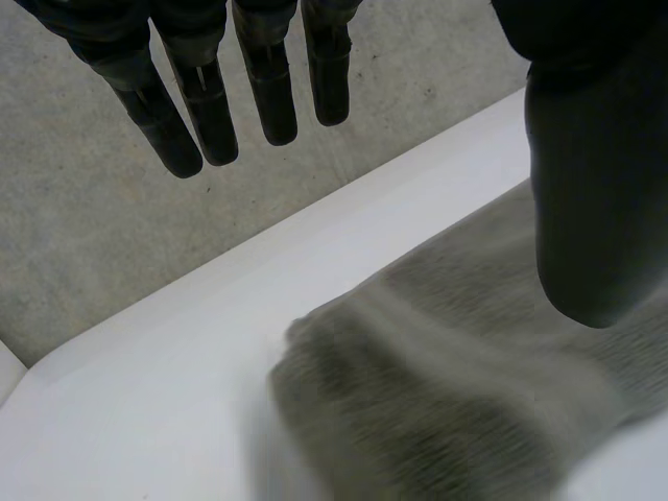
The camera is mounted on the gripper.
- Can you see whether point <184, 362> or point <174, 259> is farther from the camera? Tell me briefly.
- Point <174, 259>, by depth.
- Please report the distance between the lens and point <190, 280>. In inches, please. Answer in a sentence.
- Point <190, 280> sits about 24.2 in away.
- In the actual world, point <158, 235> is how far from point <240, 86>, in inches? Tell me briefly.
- Close to 10.3 in.
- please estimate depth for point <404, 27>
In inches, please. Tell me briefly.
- Approximately 27.1 in.
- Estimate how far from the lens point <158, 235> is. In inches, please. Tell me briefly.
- Looks like 24.8 in.
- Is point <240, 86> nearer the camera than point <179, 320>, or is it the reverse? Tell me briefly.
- Point <179, 320>.
